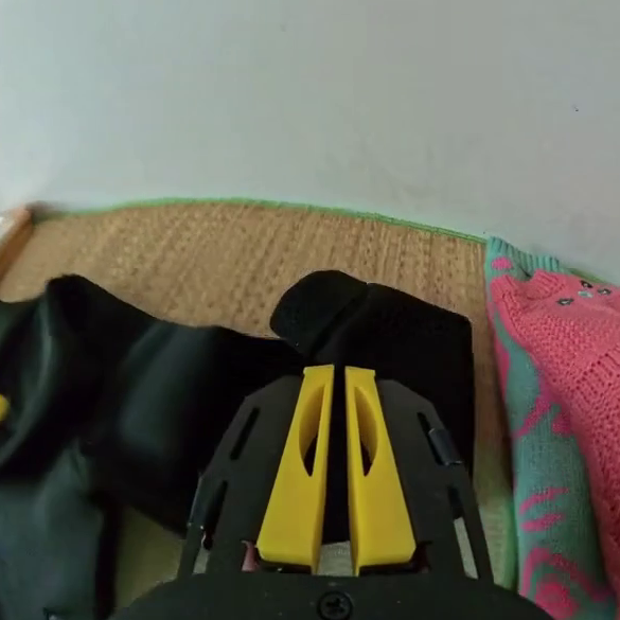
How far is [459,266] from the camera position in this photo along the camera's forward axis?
43.5cm

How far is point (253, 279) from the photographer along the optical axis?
436 millimetres

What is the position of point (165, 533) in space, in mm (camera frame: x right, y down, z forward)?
(-168, 232, 247)

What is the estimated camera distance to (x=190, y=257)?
18.89 inches

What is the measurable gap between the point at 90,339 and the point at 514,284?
55.1 centimetres

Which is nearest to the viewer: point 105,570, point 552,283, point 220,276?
point 105,570

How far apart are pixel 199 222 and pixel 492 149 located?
48.1 centimetres

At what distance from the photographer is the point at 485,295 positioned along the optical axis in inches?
15.61

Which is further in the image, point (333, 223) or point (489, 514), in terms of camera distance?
point (333, 223)

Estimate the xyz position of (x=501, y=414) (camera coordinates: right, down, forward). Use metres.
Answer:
(0.232, 0.117, 0.298)

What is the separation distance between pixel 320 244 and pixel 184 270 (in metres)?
0.22

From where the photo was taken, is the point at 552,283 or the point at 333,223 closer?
the point at 552,283

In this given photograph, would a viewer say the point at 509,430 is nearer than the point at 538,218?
Yes

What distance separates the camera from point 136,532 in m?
0.25

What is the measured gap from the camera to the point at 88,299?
39.1 cm

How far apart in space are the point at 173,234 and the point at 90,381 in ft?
1.00

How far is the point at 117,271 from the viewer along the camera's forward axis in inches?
19.37

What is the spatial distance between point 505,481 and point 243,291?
41.6 cm

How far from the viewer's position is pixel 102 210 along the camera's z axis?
63.9 centimetres

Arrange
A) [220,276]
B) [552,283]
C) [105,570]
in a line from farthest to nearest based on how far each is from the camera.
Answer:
1. [220,276]
2. [552,283]
3. [105,570]

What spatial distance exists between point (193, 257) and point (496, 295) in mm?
452

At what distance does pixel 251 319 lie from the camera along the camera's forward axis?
1.295 feet

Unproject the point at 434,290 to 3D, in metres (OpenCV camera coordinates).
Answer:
(0.175, -0.032, 0.408)
